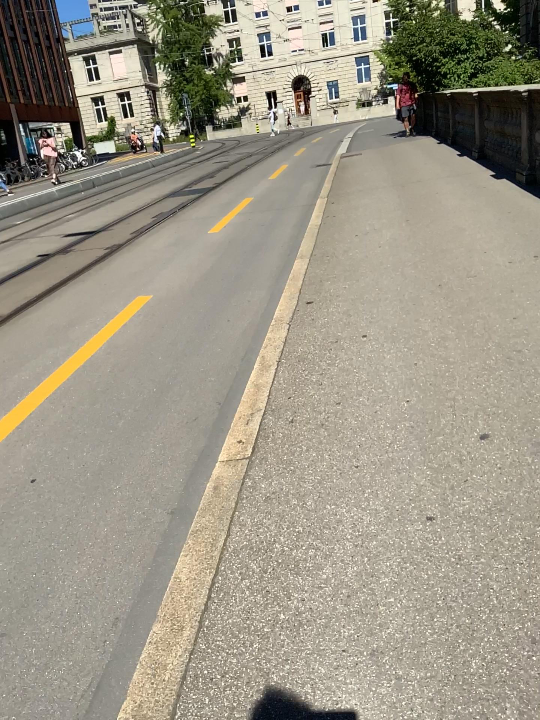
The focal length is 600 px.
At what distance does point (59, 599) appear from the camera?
2100 millimetres

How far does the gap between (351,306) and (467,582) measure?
2650 millimetres

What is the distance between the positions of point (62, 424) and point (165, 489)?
3.48 feet

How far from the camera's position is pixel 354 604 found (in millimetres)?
1751

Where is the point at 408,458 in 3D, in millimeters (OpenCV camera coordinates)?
(548, 403, 2398)

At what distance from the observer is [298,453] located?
2.58 m

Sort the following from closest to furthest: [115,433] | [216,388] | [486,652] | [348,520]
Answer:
[486,652]
[348,520]
[115,433]
[216,388]

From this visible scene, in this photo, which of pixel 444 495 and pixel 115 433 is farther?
pixel 115 433

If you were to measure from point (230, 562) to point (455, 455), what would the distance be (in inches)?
38.6

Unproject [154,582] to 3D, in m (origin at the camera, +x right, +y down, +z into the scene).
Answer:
(-0.41, 0.79, 2.11)

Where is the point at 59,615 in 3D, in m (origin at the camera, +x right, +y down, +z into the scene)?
(-0.72, 0.87, 2.03)

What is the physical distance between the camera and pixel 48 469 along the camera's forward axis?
2.93 meters

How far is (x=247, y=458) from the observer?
2611mm

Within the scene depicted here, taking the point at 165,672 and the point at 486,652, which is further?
the point at 165,672

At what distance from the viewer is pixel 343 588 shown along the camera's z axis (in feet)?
5.97

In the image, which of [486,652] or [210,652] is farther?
[210,652]

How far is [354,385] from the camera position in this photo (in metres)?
3.07

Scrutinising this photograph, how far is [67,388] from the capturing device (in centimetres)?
391

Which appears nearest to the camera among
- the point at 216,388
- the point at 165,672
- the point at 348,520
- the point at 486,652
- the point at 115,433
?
the point at 486,652

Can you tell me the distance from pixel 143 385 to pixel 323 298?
155cm

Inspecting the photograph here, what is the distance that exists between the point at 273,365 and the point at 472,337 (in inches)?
45.4

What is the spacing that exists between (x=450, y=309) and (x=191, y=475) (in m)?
2.09

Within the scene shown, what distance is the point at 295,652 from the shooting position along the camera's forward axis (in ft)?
5.34
